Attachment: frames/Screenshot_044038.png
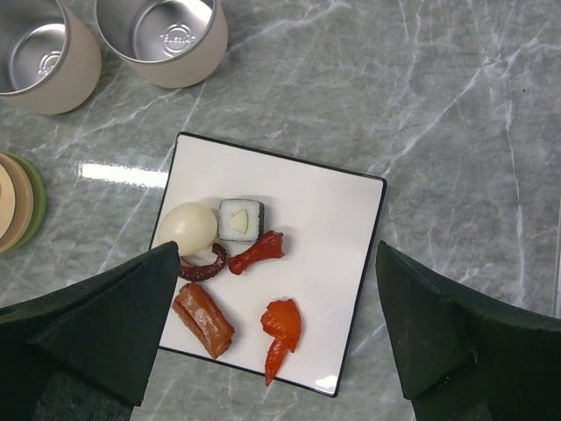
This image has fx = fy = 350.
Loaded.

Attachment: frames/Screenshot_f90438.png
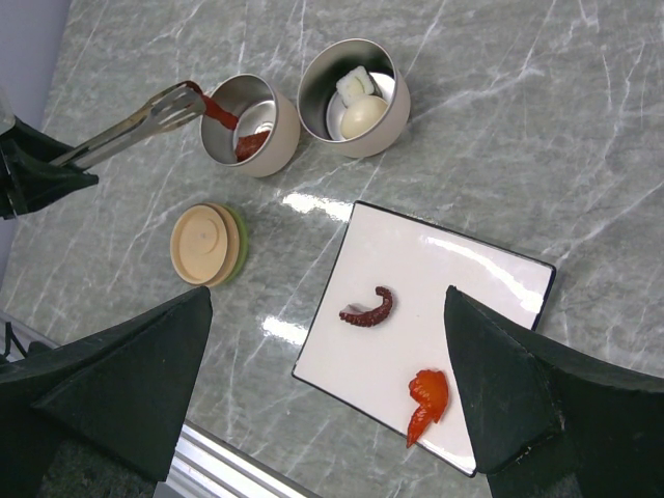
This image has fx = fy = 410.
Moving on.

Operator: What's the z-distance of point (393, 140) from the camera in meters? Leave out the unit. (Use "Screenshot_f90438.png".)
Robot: 0.457
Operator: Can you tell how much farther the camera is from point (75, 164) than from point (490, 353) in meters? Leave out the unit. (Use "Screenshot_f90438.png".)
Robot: 0.336
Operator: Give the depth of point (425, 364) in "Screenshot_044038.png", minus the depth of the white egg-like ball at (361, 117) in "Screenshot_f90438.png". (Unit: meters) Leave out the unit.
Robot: -0.350
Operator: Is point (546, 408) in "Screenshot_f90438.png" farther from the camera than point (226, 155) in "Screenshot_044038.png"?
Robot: no
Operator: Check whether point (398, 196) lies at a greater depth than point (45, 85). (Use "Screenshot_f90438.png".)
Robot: no
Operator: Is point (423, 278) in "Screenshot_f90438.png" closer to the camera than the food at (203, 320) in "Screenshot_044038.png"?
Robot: no
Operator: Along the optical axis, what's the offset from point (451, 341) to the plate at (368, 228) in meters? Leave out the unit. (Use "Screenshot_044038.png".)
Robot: 0.260
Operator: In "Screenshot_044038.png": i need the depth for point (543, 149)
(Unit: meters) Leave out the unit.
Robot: 0.351
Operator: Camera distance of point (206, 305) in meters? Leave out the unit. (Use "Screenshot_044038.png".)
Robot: 0.334
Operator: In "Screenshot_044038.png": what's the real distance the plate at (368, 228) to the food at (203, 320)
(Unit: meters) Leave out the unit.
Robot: 0.183
